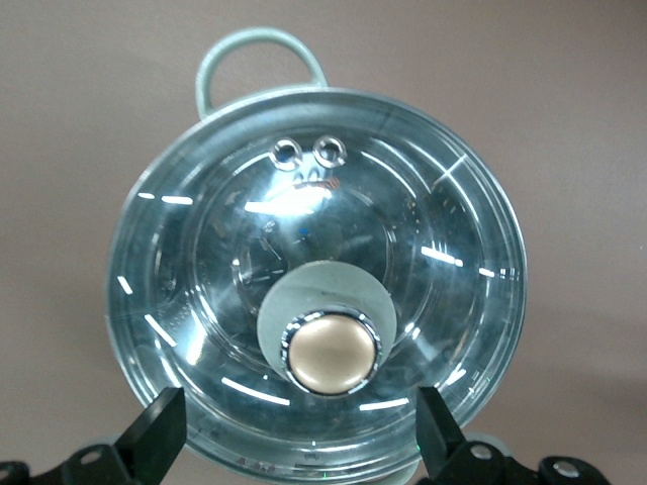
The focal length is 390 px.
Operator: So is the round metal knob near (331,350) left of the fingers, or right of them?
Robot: I'm going with right.
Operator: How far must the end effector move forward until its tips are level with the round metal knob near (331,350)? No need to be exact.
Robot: Looks like 1 centimetre.
